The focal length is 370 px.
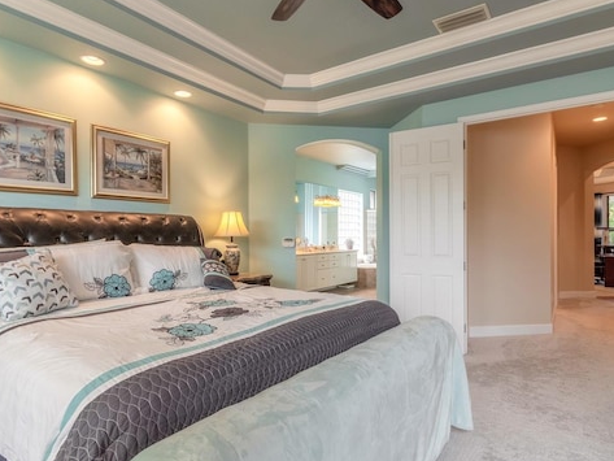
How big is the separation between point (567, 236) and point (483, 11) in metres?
5.79

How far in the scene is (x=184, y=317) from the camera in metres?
1.88

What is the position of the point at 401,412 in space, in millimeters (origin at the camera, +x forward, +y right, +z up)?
(1530, 398, -763)

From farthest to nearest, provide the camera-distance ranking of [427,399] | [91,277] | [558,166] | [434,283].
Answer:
[558,166], [434,283], [91,277], [427,399]

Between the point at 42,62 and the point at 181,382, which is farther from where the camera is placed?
the point at 42,62

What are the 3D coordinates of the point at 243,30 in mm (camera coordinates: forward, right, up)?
(2969, -515, 1622)

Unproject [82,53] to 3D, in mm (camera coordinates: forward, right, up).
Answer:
(2829, -1734, 1363)

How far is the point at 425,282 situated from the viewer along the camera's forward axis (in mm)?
3783

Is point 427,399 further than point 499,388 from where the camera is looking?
No

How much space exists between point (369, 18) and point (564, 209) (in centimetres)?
610

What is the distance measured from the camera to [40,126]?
2.77 m

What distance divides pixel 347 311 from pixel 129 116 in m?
2.75

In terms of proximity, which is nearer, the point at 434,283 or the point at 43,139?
the point at 43,139

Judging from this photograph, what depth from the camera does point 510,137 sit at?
4493mm

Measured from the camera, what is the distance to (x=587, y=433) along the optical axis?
87.3 inches

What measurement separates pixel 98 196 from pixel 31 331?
5.93ft

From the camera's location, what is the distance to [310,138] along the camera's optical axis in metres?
4.75

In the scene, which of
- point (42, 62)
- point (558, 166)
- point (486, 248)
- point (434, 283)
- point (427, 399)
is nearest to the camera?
point (427, 399)

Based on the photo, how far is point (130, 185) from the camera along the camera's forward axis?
3.36 m

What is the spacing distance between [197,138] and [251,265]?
1656 mm

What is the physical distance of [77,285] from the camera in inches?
90.6

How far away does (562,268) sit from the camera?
6.96 m

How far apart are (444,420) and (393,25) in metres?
2.81
